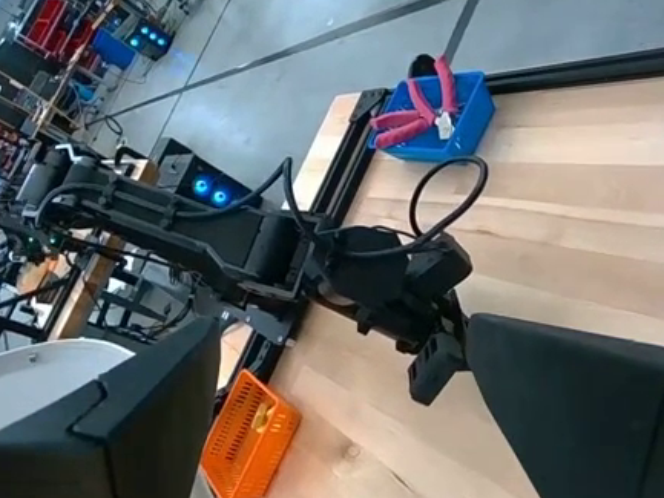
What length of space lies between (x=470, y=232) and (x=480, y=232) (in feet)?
0.047

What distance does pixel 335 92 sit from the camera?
2.749 m

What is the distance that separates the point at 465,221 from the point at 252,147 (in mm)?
2783

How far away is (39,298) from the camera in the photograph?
1.977 metres

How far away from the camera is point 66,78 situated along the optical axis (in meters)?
4.895

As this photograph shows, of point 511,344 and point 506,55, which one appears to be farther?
point 506,55

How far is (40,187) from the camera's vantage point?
0.465m

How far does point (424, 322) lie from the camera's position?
1.447 ft

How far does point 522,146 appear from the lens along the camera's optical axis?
0.599 m

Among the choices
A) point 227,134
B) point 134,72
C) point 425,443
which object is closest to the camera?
point 425,443

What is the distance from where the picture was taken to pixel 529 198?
55.9 centimetres

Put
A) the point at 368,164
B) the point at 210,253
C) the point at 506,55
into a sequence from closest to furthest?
the point at 210,253, the point at 368,164, the point at 506,55

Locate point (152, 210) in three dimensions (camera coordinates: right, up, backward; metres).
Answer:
(-0.162, 0.035, -0.441)

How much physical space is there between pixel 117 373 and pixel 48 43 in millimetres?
5762

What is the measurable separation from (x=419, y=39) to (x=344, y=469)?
2231 millimetres

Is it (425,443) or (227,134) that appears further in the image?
(227,134)

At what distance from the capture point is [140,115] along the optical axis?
5.557m

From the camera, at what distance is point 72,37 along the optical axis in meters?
4.895

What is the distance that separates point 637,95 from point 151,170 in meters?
1.591

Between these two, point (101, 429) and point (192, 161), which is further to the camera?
point (192, 161)

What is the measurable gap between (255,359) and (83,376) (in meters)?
0.478

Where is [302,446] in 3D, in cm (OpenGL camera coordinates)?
(-3.9, -25.7, -64.3)

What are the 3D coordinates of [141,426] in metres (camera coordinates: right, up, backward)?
(-0.027, -0.025, -0.069)
